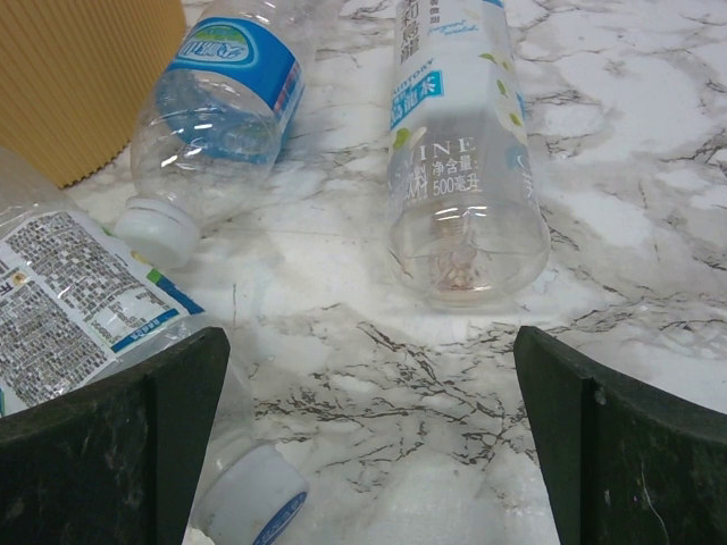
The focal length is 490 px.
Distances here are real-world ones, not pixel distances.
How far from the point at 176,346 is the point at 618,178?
0.235 metres

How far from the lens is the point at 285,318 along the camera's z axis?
0.222 metres

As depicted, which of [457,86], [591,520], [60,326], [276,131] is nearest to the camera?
[591,520]

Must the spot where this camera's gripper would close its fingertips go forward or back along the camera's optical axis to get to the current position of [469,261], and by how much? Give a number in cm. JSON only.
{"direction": "forward", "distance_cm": 4.4}

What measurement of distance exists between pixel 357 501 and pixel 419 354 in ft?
0.207

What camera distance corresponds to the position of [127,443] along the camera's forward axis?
3.74 inches

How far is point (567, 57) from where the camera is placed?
0.311m

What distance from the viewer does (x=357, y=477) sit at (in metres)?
0.185

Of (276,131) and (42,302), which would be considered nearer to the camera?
(42,302)

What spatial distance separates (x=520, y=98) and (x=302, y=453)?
18.0 cm

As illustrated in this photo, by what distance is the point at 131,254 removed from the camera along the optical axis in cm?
17.9

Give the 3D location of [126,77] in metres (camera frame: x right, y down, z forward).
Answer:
(-0.127, -0.105, 0.271)

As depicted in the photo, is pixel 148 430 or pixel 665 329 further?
pixel 665 329

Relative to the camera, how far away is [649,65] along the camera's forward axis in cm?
30.4

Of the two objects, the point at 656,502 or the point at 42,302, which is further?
the point at 42,302

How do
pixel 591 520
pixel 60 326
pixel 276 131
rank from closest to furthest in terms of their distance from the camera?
pixel 591 520
pixel 60 326
pixel 276 131

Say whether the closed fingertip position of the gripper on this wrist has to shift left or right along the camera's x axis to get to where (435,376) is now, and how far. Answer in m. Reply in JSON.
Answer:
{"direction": "right", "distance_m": 0.029}

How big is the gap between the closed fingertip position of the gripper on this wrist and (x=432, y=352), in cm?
6.9

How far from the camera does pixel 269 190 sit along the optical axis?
0.860ft

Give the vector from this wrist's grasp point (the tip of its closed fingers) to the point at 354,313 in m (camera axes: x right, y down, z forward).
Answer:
(-0.005, -0.001, 0.073)

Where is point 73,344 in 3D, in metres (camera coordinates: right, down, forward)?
(-0.086, 0.021, 0.150)

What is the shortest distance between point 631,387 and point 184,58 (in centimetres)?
22.7

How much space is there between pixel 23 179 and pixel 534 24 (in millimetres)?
313

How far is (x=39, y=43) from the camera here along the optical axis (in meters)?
0.216

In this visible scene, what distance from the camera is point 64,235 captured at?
0.565ft

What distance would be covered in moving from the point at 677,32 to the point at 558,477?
1.123 ft

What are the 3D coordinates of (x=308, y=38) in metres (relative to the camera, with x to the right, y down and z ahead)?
(-0.036, -0.155, 0.328)
